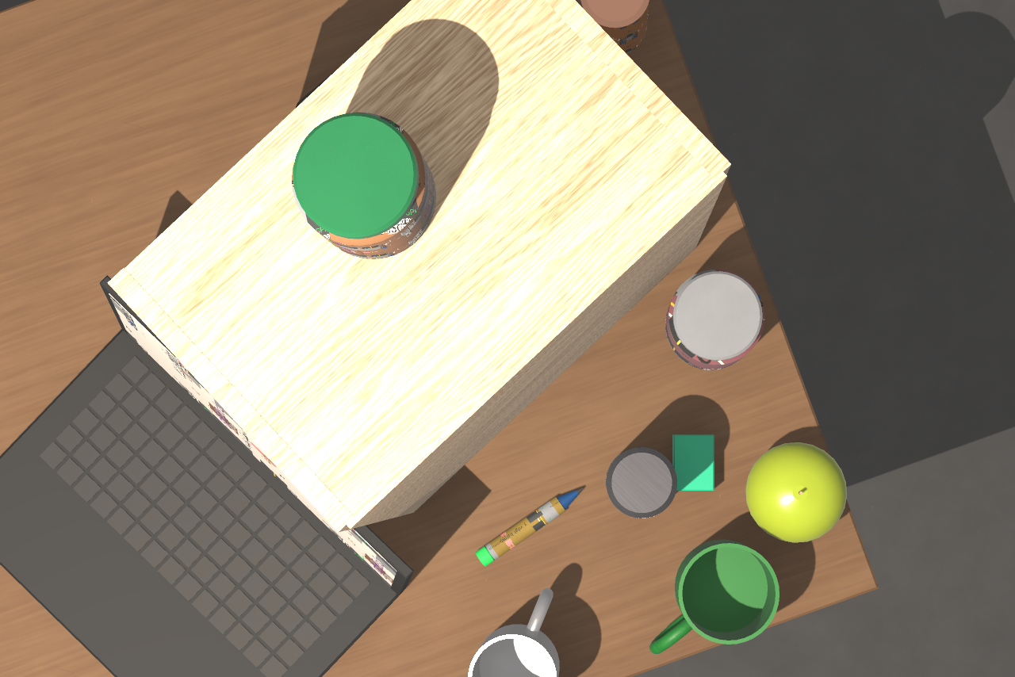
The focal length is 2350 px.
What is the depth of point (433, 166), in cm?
142.3
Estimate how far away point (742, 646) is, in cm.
260.6
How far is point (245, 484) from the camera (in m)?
1.884
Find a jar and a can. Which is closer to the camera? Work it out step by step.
Jar: pixel (364, 185), depth ≈ 130.9 cm
Can: pixel (641, 482), depth ≈ 175.0 cm
Compare the depths: 130.9 < 175.0
Answer: jar
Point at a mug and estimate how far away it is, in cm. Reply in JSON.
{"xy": [721, 595], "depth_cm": 187.3}
